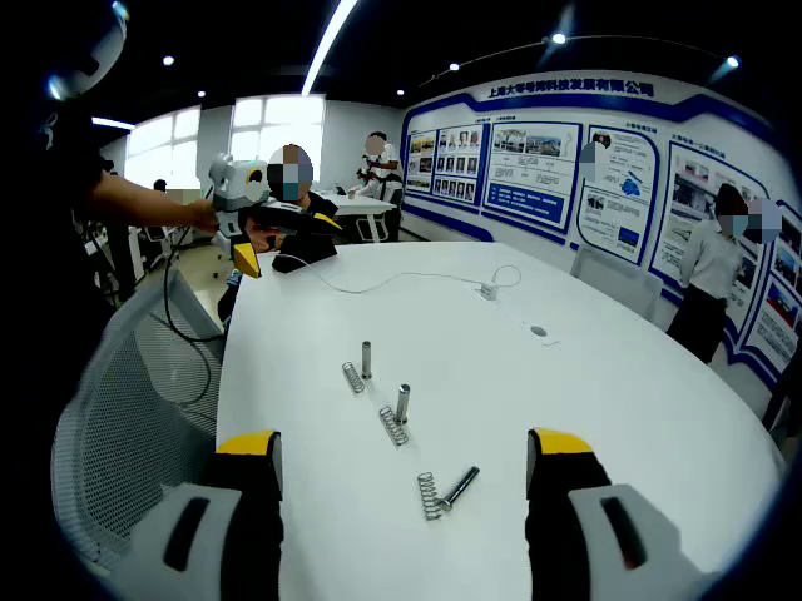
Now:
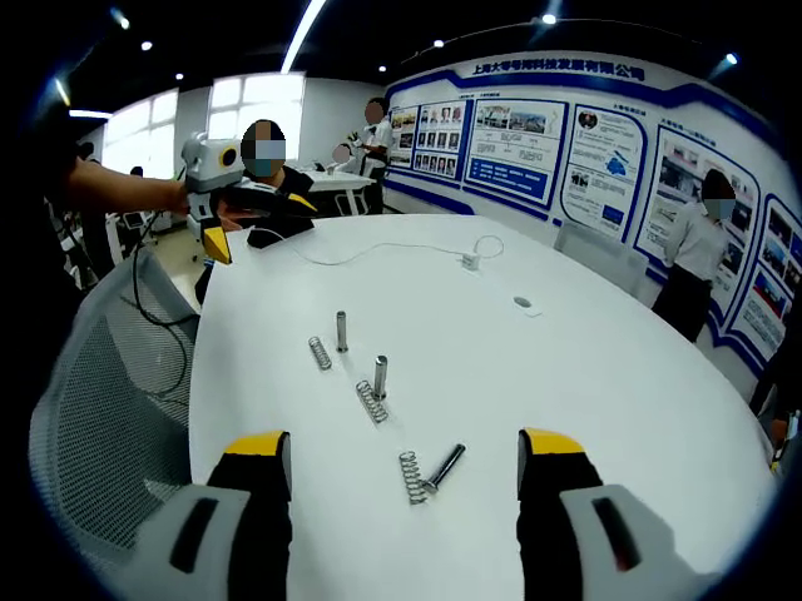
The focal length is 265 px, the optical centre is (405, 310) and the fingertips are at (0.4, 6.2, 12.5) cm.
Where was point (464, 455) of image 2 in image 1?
[478, 477]
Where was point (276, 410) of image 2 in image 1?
[297, 427]
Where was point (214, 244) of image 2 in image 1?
[244, 259]
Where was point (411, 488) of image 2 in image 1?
[427, 506]
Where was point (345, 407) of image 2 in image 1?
[367, 430]
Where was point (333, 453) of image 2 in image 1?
[355, 472]
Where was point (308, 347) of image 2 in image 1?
[333, 372]
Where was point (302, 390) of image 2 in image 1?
[324, 410]
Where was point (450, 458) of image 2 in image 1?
[465, 479]
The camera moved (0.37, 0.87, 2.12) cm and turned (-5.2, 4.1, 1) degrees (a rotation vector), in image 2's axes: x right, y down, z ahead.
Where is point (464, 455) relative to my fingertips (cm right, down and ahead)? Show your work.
Match in image 1: (478, 477)
Lens distortion: too large to triangulate
Depth ≈ 23.0 cm
Right of the camera ≈ 5.9 cm
Down from the camera ≈ 14.5 cm
From the fingertips = (right, down, depth) − fingertips = (5.9, 14.5, 23.0) − (0.4, 6.2, 12.5) = (5.5, 8.3, 10.5) cm
Between the fingers? no
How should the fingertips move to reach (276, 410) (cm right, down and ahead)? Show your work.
Match in image 1: (297, 427)
Lens distortion: too large to triangulate
Depth ≈ 24.6 cm
Right of the camera ≈ -13.9 cm
Down from the camera ≈ 10.8 cm
From the fingertips = (right, down, depth) − fingertips = (-13.9, 10.8, 24.6) − (0.4, 6.2, 12.5) = (-14.3, 4.6, 12.1) cm
Between the fingers? no
